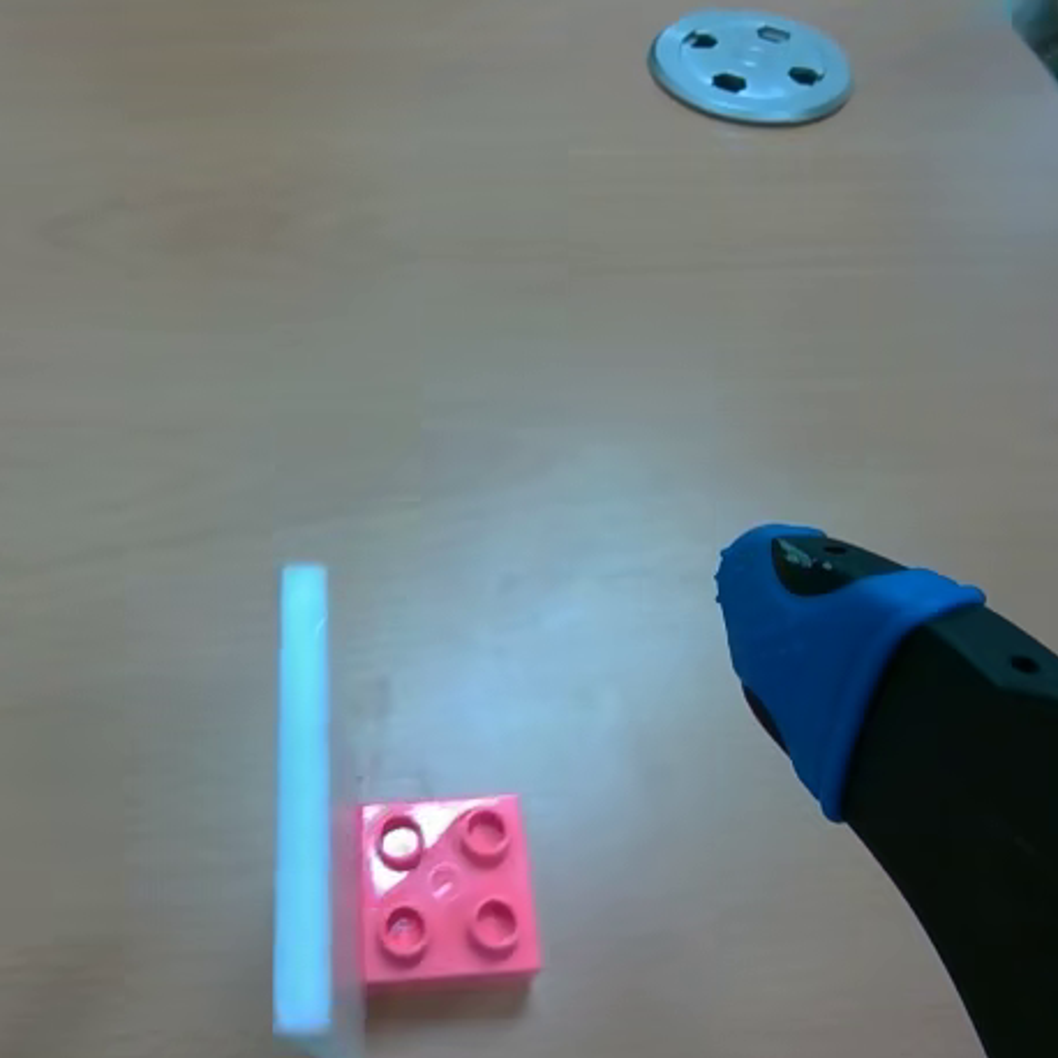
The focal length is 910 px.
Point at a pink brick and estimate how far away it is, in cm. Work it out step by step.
Position in the image: (449, 890)
Edges: (441, 800), (452, 982)
Span in the image = √((452 − 441)² + (982 − 800)²) = 182 px
Actual span ≈ 3.5 cm
Depth = focal length × actual span / span in the image = 910 × 3.5 / 182 = 17.5 cm
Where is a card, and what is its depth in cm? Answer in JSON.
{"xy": [301, 816], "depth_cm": 9.9}
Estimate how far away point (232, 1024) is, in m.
0.181
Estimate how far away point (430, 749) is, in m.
0.213
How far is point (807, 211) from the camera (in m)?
0.331
